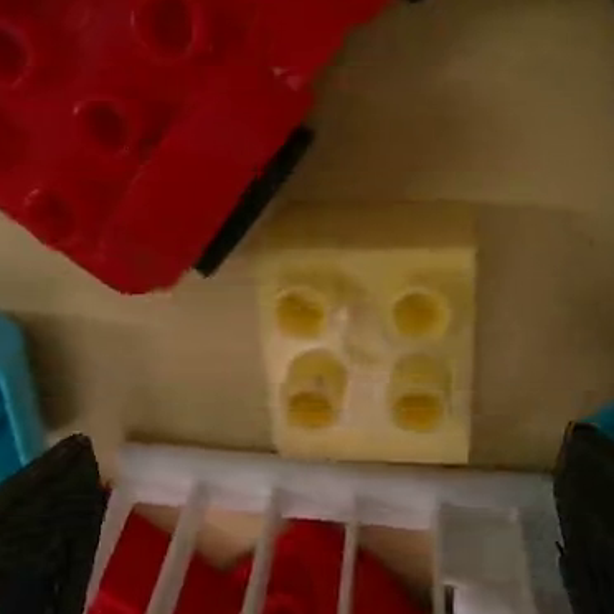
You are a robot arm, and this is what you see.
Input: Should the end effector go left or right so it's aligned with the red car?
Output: left
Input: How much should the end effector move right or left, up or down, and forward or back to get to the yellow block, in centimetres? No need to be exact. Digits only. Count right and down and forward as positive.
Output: [+1, -2, +1]
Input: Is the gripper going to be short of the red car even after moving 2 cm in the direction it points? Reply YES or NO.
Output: NO
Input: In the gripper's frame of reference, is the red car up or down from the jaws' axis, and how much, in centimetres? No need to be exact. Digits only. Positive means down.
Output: -6
